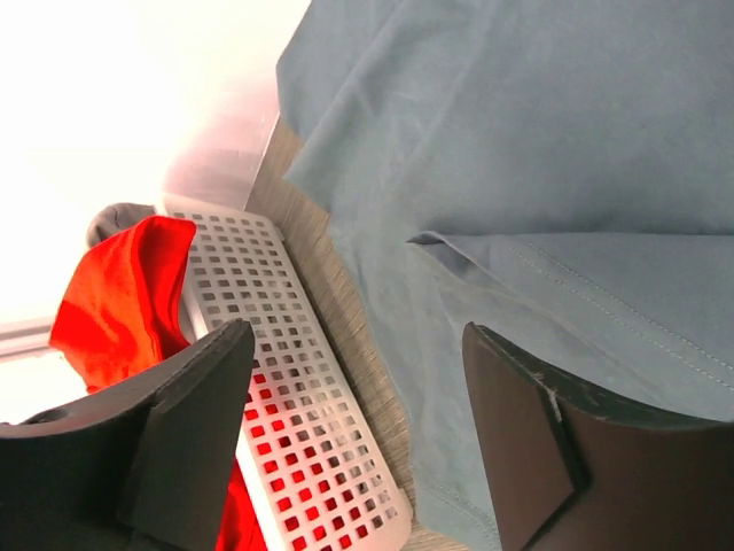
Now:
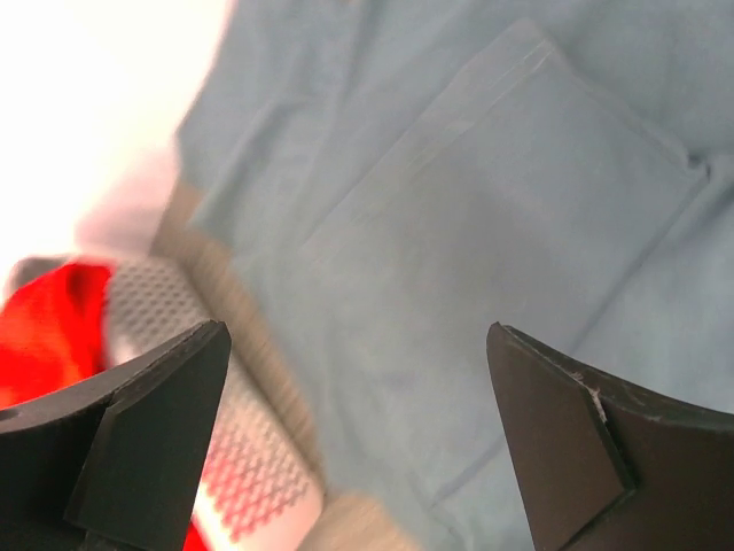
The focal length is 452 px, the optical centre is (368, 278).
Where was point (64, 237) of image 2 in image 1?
[161, 179]
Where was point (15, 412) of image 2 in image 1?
on the gripper
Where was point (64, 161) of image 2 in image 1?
[157, 96]
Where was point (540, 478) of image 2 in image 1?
on the gripper
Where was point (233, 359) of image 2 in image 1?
[323, 334]
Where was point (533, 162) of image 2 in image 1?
out of view
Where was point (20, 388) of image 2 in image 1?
[99, 349]
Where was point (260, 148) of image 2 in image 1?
[374, 87]
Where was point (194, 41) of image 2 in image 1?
out of view
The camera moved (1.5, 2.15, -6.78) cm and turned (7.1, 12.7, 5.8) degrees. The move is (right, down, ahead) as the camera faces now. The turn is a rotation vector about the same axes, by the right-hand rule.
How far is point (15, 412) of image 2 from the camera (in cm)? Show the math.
In image 1: it moves with the camera, so can't triangulate
Depth by eye ≈ 7.5 cm
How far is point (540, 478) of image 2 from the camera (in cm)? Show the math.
In image 1: it moves with the camera, so can't triangulate
Depth by eye ≈ 10.7 cm
